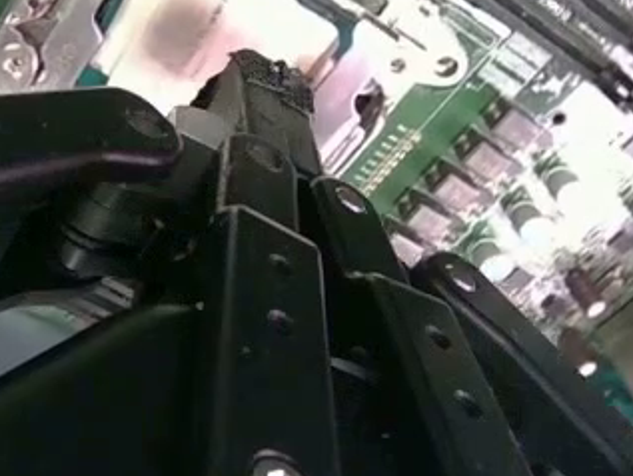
Seen from the camera, pixel x=512, y=25 lies at a depth of 17.7 centimeters.
The distance between the lens and pixel x=346, y=373 is 9.7 centimeters.
The camera sees pixel x=506, y=351 at a depth of 11.2 centimeters.
The z-distance from the camera to pixel x=488, y=459 is 8.3 centimeters.
How much farther pixel x=176, y=77 is than pixel x=78, y=165 from the camera: 7.4 centimeters.
Pixel x=598, y=279 is at a depth of 22.7 centimeters.
A string stretched from pixel x=506, y=351 to pixel x=512, y=25 would measure 9.2 centimeters.
